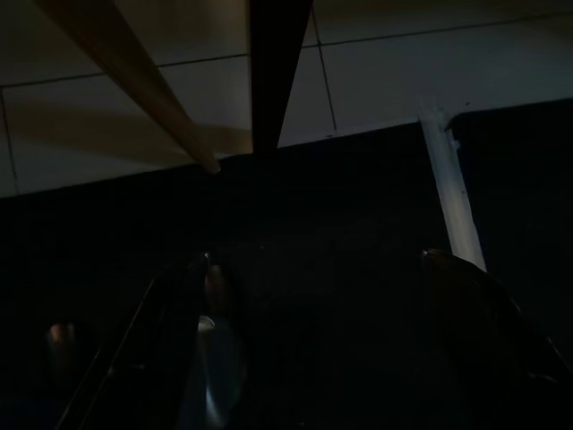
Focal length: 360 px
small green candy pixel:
no small green candy in view
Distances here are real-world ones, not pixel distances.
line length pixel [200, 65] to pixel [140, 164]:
215 mm
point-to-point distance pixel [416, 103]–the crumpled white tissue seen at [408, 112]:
no crumpled white tissue in view
